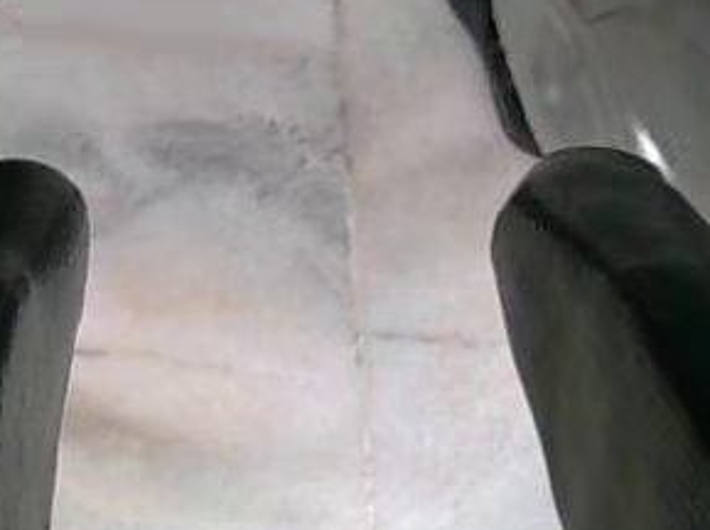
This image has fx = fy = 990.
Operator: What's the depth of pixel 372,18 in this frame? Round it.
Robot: Along the camera's viewing axis, pixel 372,18 is 58 centimetres out.
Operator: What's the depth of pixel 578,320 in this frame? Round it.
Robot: Along the camera's viewing axis, pixel 578,320 is 8 centimetres out.
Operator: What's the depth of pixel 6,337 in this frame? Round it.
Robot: Along the camera's viewing axis, pixel 6,337 is 7 centimetres out.
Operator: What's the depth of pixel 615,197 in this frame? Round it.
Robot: Along the camera's viewing axis, pixel 615,197 is 9 centimetres out.
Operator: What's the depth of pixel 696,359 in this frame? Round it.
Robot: Along the camera's viewing axis, pixel 696,359 is 7 centimetres out.
